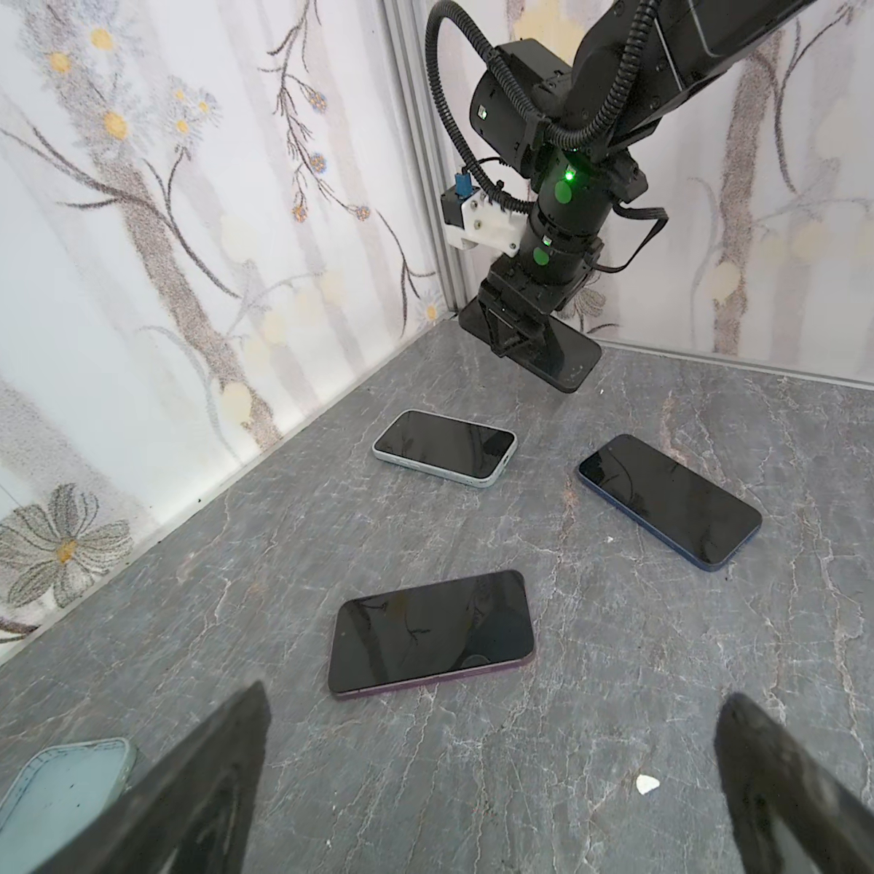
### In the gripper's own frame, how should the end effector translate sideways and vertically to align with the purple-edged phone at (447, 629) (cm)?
2.8 cm left; 19.2 cm down.

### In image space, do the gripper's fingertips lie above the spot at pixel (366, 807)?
Yes.

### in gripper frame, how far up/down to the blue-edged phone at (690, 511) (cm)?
14.7 cm down.

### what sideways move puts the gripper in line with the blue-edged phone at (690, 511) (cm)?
16.7 cm right.

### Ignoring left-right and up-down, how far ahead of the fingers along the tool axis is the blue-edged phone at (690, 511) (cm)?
Around 26.7 cm.

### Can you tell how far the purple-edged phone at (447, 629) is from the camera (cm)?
Around 35.5 cm.

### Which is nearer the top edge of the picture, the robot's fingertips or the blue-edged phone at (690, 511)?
The blue-edged phone at (690, 511).

